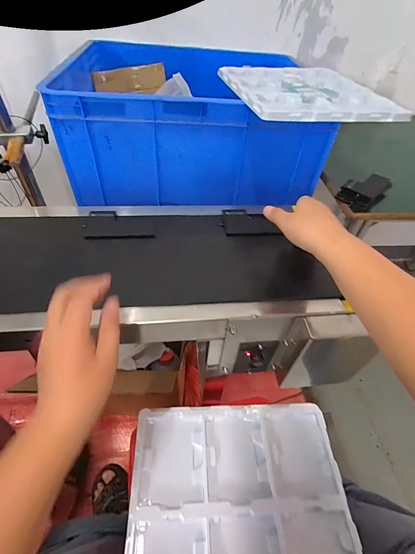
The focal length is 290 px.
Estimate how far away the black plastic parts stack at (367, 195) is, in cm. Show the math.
Edge pixels: (352, 211), (389, 178)
True size ≈ 10.7 cm
Apparent size = √((389 − 352)² + (211 − 178)²) = 50 px
Depth = focal length × true size ÷ apparent size = 290 × 10.7 ÷ 50 = 62.1 cm
